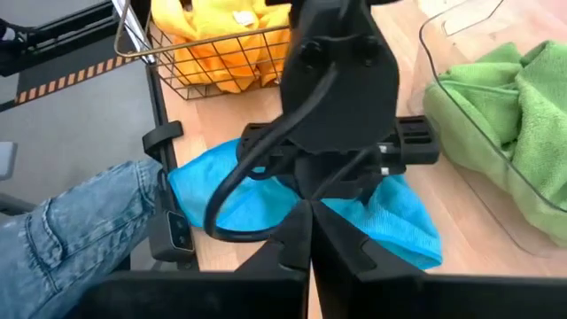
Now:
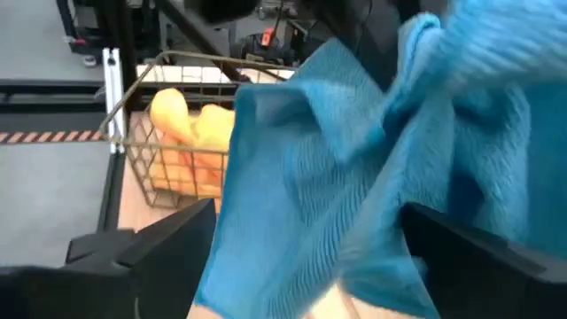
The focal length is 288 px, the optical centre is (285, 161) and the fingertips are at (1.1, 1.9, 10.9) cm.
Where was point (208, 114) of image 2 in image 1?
[197, 5]
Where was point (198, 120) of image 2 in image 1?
[193, 13]
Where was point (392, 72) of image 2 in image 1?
out of view
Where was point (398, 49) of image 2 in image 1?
out of view
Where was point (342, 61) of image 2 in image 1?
out of view
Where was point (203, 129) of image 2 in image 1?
[198, 21]
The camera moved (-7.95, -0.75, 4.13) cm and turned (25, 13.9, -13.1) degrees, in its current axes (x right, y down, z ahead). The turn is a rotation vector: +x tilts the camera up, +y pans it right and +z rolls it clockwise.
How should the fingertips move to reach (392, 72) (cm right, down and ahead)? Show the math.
Match in image 1: out of view, so can't triangulate
Estimated depth: about 10.6 cm
Right of the camera = (x - centre x) * depth / focal length = (392 - 285) * 10.6 / 288 = 3.9 cm
Down from the camera = (y - centre y) * depth / focal length = (72 - 161) * 10.6 / 288 = -3.3 cm
From the fingertips = (right, down, depth) - fingertips = (3.9, -3.3, 10.6) - (1.1, 1.9, 10.9) = (2.8, -5.2, -0.3) cm
Between the fingers? no
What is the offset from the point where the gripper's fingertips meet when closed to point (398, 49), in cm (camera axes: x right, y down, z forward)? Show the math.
Match in image 1: out of view, so can't triangulate
Estimated depth: about 10.7 cm
Right of the camera = (x - centre x) * depth / focal length = (398 - 285) * 10.7 / 288 = 4.2 cm
Down from the camera = (y - centre y) * depth / focal length = (49 - 161) * 10.7 / 288 = -4.2 cm
From the fingertips = (right, down, depth) - fingertips = (4.2, -4.2, 10.7) - (1.1, 1.9, 10.9) = (3.1, -6.1, -0.2) cm
Between the fingers? no
